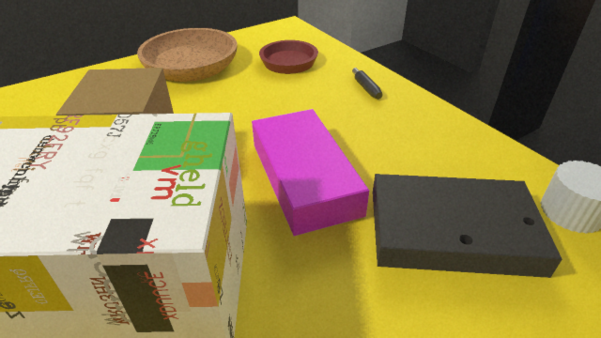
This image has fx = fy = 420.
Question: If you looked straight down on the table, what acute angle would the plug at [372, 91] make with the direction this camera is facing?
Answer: ~19°

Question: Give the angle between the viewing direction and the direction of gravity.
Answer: ~50°

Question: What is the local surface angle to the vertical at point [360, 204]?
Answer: ~0°

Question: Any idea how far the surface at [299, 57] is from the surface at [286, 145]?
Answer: ~17 centimeters

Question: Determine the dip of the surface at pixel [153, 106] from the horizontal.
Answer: ~90°

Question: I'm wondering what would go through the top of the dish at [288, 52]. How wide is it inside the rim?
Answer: ~5 centimeters

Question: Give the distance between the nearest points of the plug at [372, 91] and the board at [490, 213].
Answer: ~11 centimeters

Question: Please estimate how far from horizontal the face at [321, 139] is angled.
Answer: ~0°

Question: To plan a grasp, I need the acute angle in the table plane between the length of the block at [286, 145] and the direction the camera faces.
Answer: ~19°

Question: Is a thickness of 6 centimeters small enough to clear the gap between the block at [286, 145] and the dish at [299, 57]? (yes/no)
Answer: yes

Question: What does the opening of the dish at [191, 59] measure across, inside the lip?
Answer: ~8 centimeters

